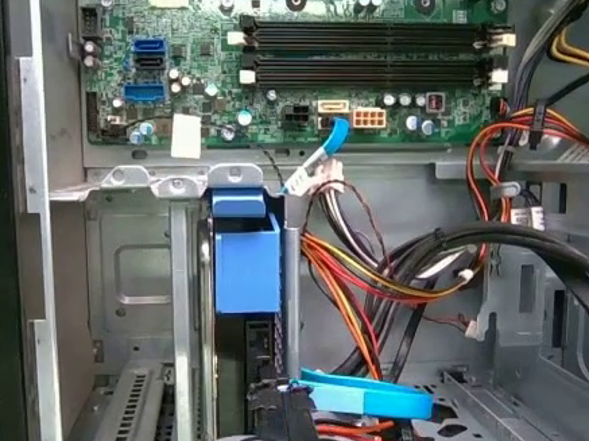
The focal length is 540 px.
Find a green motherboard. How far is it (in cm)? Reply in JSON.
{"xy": [262, 11], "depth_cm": 30.2}
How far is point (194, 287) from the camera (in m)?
0.181
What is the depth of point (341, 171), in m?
0.316
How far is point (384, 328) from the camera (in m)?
0.277
